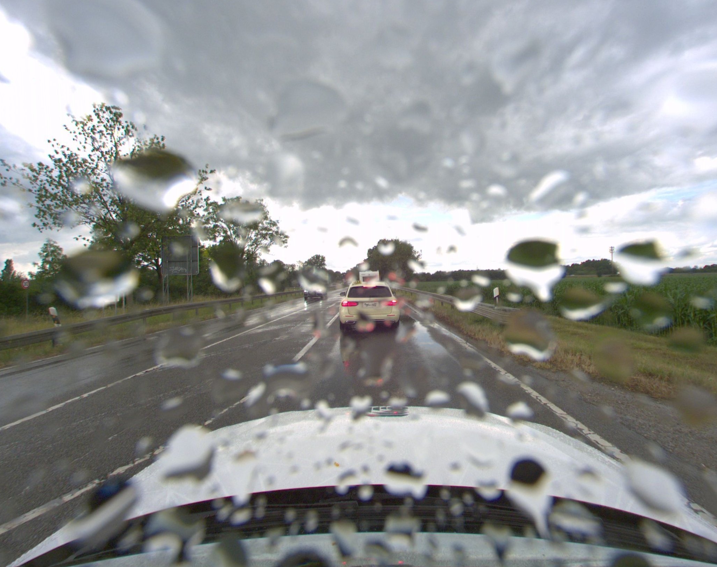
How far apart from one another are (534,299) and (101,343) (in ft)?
71.4

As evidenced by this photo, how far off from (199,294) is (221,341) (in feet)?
179

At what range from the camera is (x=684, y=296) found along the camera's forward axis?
1082 cm

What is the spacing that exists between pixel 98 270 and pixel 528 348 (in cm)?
4172

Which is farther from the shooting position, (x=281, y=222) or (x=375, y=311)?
(x=281, y=222)

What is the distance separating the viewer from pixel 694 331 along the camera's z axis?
413 inches

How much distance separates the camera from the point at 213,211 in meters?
34.9

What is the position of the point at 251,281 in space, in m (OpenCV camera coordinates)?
(-19.88, -0.40, 64.66)

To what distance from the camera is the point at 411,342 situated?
26.8 ft

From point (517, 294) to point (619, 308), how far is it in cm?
1006

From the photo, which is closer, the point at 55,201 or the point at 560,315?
the point at 560,315

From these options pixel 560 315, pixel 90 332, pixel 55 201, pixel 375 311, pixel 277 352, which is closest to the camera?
pixel 277 352

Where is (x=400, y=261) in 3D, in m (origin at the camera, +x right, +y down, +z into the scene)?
(9.02, -4.71, 72.08)

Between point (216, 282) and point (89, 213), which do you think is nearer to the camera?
point (89, 213)

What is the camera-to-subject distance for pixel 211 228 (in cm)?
3407

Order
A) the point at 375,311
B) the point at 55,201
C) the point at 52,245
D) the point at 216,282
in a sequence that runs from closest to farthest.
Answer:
the point at 375,311, the point at 55,201, the point at 52,245, the point at 216,282

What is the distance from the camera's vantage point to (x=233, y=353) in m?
7.45

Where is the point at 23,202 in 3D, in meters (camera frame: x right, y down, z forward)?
(-17.29, -4.16, 18.46)

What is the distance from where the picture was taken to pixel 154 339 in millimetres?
10339

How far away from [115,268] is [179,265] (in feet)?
63.5

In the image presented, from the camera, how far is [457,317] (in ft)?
37.7

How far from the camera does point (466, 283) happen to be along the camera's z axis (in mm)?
41424

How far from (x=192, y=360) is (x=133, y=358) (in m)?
1.32
